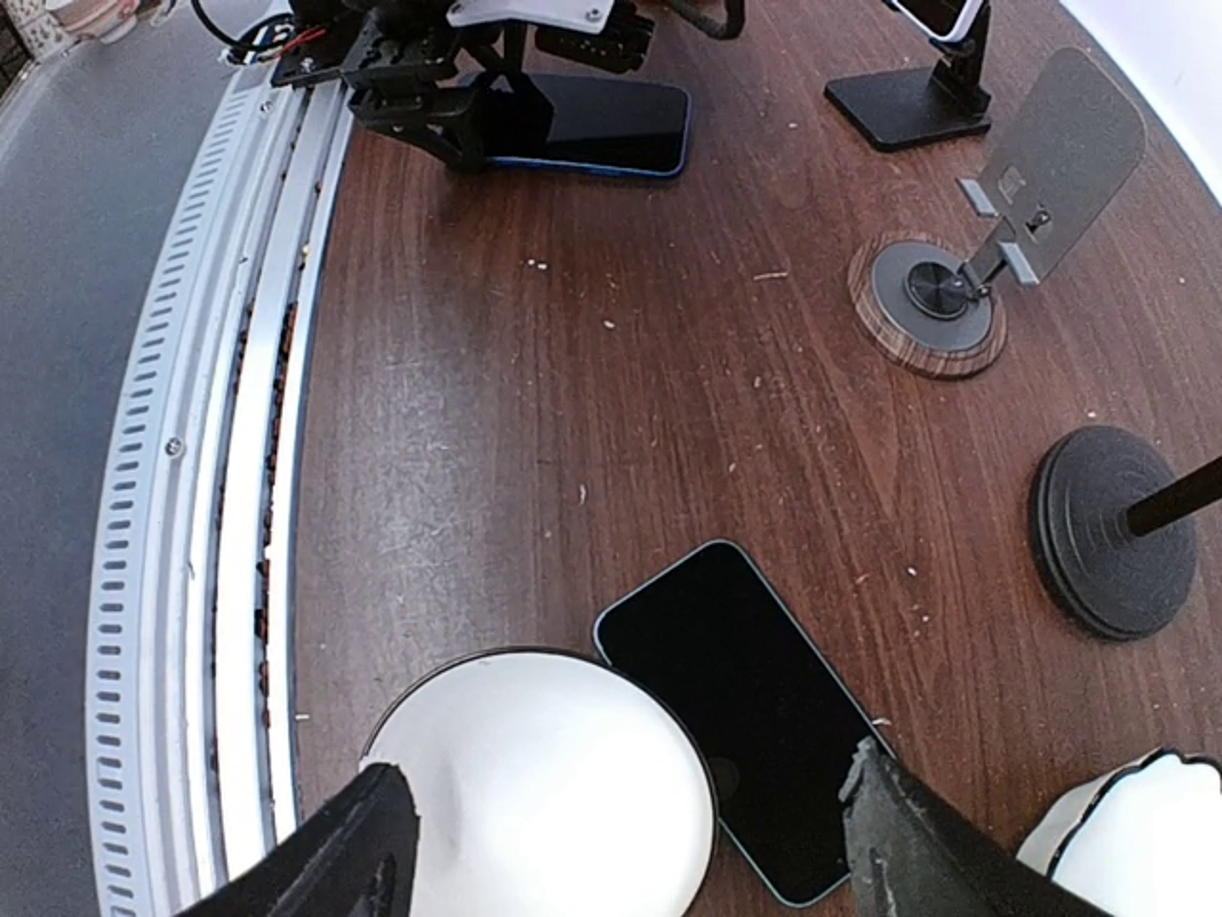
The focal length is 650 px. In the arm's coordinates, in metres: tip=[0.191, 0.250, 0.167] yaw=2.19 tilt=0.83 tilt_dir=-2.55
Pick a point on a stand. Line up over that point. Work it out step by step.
Stand: at (1114, 533)
Spot straight below the gripper: (623, 766)
Offset right in the image ≈ 0.237 m
Offset up in the image ≈ 0.076 m
Image right, in the arm's axes = (cos(yaw), sin(yaw)) = (cos(2.19), sin(2.19)) = (-0.580, 0.814)
Image up, in the arm's axes = (-sin(yaw), cos(yaw)) = (-0.814, -0.580)
Move = offset right * image right + offset up * image up = 0.237 * (-0.580, 0.814) + 0.076 * (-0.814, -0.580) = (-0.199, 0.149) m
Target = tip + move = (0.191, 0.250) + (-0.199, 0.149) = (-0.008, 0.399) m
Length of the move = sqrt((-0.199)^2 + 0.149^2) = 0.249 m
Lined up already (within 0.02 m)? 0.249 >= 0.02, so no
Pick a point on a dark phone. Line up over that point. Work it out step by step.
Dark phone: at (596, 125)
Spot straight below the gripper: (623, 766)
Offset right in the image ≈ -0.011 m
Offset up in the image ≈ 0.341 m
Image right, in the arm's axes = (cos(yaw), sin(yaw)) = (cos(2.19), sin(2.19)) = (-0.580, 0.814)
Image up, in the arm's axes = (-sin(yaw), cos(yaw)) = (-0.814, -0.580)
Move = offset right * image right + offset up * image up = -0.011 * (-0.580, 0.814) + 0.341 * (-0.814, -0.580) = (-0.271, -0.207) m
Target = tip + move = (0.191, 0.250) + (-0.271, -0.207) = (-0.080, 0.043) m
Length of the move = sqrt((-0.271)^2 + (-0.207)^2) = 0.341 m
Lined up already (within 0.02 m)? 0.341 >= 0.02, so no
